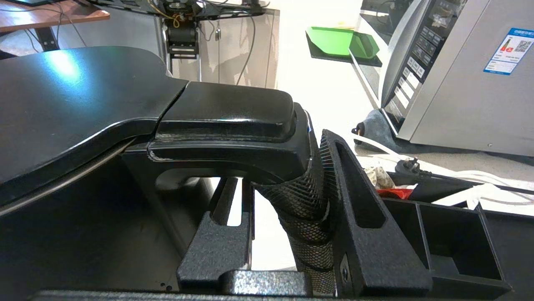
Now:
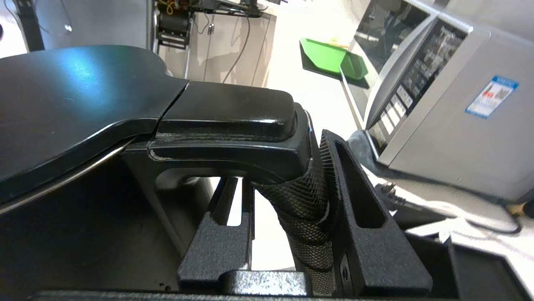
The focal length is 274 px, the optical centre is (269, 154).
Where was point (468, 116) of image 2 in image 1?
[488, 76]
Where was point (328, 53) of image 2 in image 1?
[336, 37]
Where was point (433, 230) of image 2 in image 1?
[461, 199]
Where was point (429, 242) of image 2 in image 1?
[458, 211]
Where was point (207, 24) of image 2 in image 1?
[213, 31]
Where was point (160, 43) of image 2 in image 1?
[172, 57]
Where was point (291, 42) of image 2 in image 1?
[298, 33]
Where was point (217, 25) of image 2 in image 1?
[224, 30]
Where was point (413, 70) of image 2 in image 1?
[421, 38]
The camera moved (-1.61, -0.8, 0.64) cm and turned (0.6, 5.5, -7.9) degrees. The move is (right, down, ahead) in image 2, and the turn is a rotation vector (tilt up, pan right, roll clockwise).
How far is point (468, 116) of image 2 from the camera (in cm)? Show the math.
Match in image 1: (488, 76)
Lens distortion: small
With the camera's turn undone = (488, 76) rotated by (-0.6, -5.5, 7.9) degrees = (455, 111)
Shift in x = 455 - 468 = -13 px
Pixels from centre = 455 - 269 = 186 px
Depth = (focal length · move right - pixels from centre · move ahead) / shift = (274 · (-1.61) - 186 · 0.64) / (-13) = (-441.14 - 119.04) / (-13) = -560.18 / (-13) = 43.1 cm
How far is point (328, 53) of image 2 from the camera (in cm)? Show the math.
Match in image 1: (336, 37)
Lens distortion: small
With the camera's turn undone = (336, 37) rotated by (-0.6, -5.5, 7.9) degrees = (323, 51)
Shift in x = 323 - 328 = -5 px, too small to triangulate
Depth ≈ 93.9 cm
